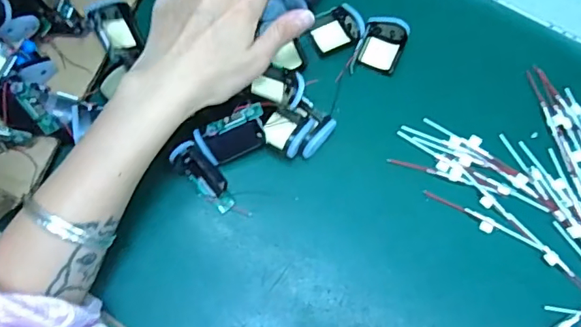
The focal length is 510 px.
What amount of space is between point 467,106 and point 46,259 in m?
0.33

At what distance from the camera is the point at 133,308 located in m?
0.36

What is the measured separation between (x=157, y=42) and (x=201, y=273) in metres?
0.17

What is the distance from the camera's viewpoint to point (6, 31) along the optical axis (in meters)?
0.37

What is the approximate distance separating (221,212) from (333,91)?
0.440 ft

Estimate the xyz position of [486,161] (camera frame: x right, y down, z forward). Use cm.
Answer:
(15.2, -0.2, 39.8)

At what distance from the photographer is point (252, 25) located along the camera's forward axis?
0.35 m

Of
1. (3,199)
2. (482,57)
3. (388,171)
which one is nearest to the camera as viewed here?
(3,199)

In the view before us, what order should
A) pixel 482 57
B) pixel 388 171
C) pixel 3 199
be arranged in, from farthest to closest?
pixel 482 57 → pixel 388 171 → pixel 3 199

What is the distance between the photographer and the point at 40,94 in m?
0.38

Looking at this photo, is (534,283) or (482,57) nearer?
(534,283)

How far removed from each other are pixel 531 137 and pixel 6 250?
0.38 m

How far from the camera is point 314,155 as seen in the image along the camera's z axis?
39.7 cm

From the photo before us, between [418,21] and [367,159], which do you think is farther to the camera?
[418,21]

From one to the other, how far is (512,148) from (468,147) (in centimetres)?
3.5

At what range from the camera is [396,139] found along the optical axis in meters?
0.41

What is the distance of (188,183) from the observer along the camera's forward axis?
0.39 m

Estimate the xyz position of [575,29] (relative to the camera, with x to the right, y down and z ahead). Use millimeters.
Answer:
(246, -115, 442)

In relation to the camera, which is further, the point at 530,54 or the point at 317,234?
the point at 530,54

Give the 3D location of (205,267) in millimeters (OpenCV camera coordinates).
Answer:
(-62, 76, 375)

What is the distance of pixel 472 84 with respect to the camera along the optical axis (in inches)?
16.82

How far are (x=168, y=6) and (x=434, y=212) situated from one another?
0.24m

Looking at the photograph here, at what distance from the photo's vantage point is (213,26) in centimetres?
33.7
